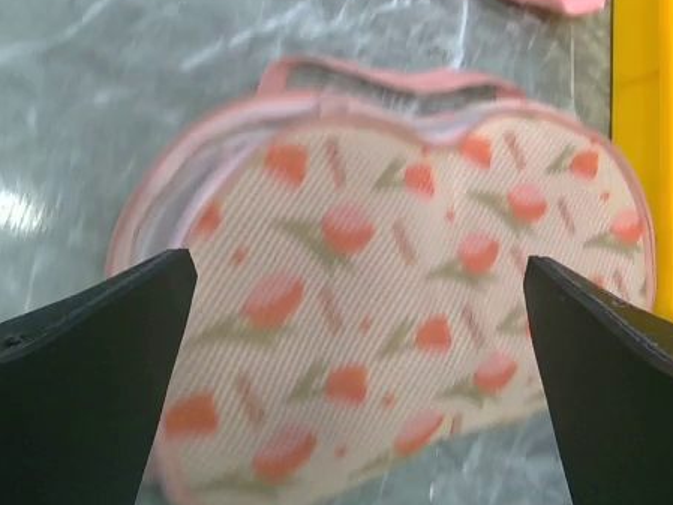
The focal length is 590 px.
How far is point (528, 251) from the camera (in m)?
0.33
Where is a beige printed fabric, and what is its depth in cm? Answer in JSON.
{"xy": [357, 334], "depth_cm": 26.7}
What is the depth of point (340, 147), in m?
0.26
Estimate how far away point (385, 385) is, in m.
0.27
